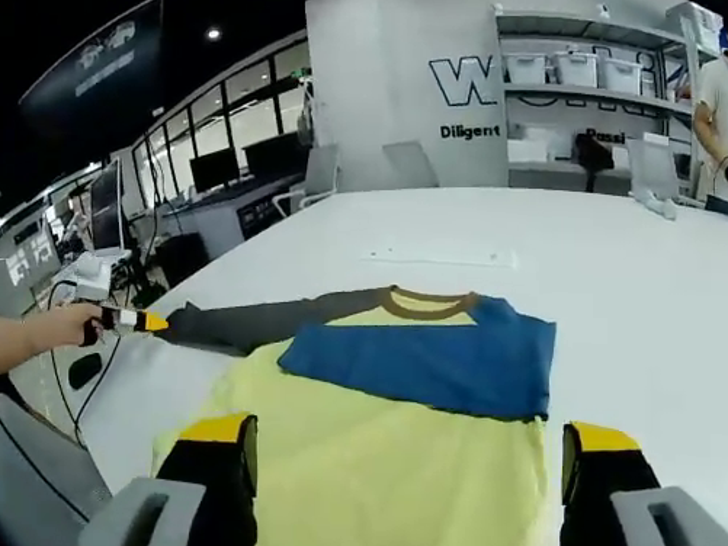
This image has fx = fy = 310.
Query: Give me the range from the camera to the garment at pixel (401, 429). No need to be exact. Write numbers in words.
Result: twenty-four centimetres
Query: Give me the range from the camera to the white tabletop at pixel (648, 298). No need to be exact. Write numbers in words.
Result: thirty centimetres
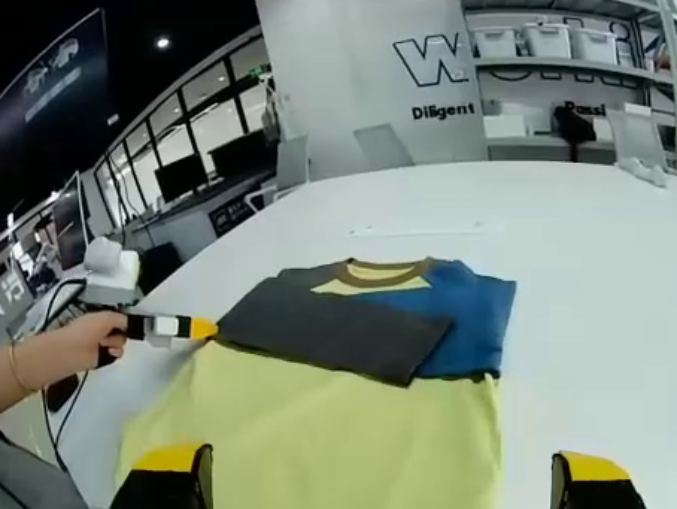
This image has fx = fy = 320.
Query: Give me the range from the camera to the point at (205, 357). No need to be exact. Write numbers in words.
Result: thirty-five centimetres
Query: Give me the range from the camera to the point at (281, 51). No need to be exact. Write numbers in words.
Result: two hundred thirty-eight centimetres
